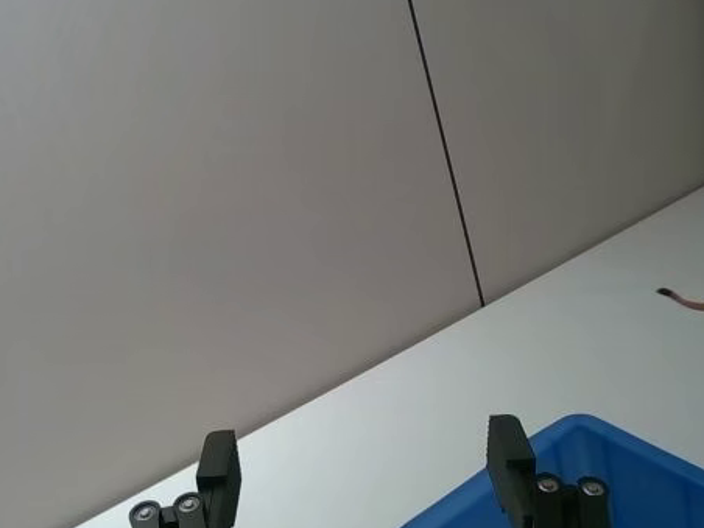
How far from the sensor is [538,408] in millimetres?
488

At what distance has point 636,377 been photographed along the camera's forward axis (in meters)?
0.493

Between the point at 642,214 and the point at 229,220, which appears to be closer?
the point at 229,220

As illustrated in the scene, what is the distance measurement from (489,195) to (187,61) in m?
0.330

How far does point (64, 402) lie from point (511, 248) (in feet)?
1.500

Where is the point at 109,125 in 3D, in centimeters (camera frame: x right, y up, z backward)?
(-18.4, 10.5, -45.6)

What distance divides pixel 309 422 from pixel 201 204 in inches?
8.22

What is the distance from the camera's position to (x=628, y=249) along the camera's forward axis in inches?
27.21

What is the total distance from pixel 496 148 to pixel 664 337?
237 mm

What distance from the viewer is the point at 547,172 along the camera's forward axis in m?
0.669

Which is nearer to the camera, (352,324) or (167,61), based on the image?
(167,61)

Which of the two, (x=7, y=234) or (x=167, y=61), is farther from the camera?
(x=167, y=61)

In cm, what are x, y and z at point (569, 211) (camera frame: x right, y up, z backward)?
(24.4, 6.0, -69.7)

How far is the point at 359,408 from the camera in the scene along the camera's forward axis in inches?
21.28

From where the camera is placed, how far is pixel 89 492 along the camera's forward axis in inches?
19.10

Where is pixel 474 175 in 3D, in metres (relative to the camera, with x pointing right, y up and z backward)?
(0.123, 0.090, -0.624)

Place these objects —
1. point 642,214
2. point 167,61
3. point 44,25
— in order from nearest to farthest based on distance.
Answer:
point 44,25 < point 167,61 < point 642,214

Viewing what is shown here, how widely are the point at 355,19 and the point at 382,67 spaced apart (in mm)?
49

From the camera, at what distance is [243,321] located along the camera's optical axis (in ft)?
1.719

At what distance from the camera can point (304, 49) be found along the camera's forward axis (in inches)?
20.36

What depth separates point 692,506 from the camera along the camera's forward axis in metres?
0.305

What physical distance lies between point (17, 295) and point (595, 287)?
0.530 m

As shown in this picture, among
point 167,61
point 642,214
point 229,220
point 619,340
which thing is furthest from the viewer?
point 642,214
